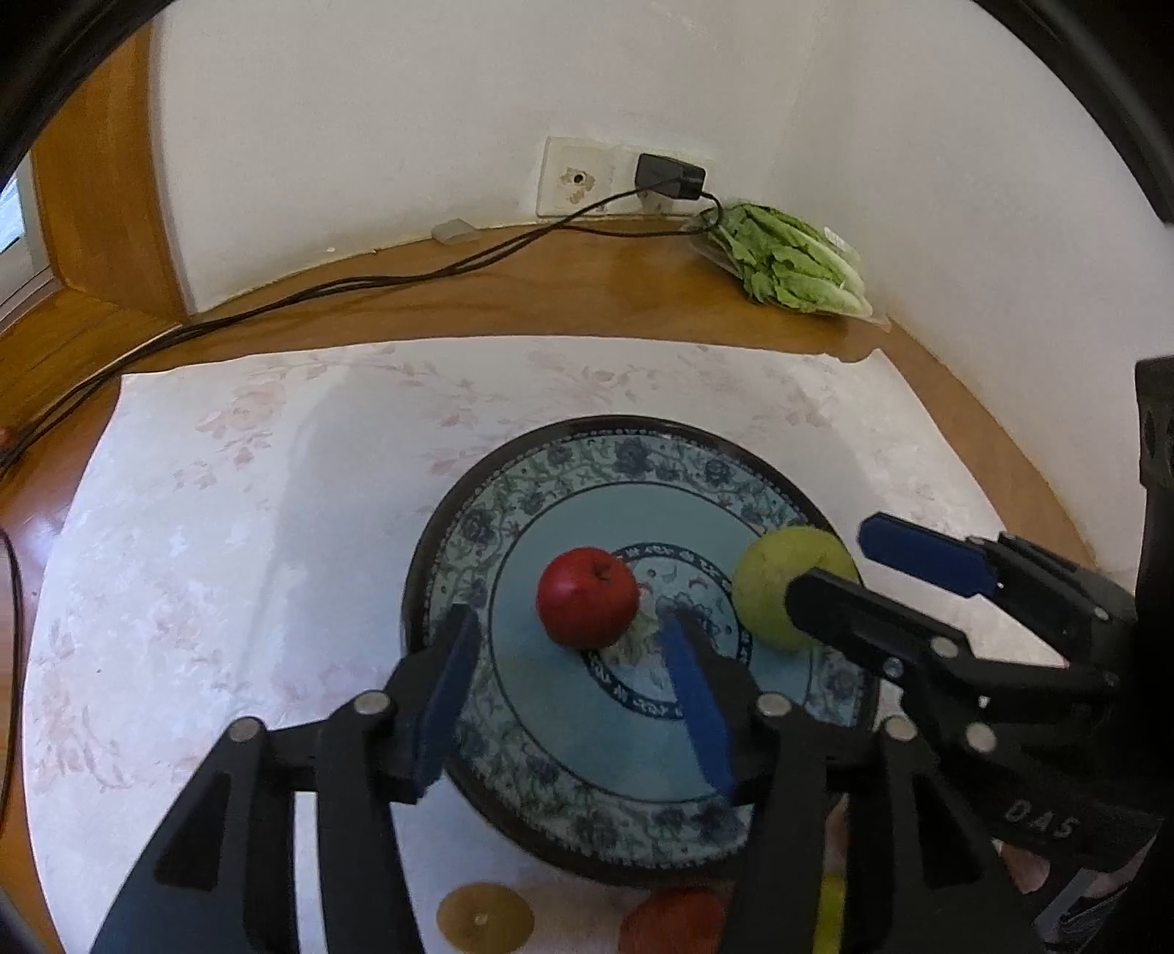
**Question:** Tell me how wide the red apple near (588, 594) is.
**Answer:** 30 millimeters

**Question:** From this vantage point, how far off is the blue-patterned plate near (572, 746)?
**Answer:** 122 millimeters

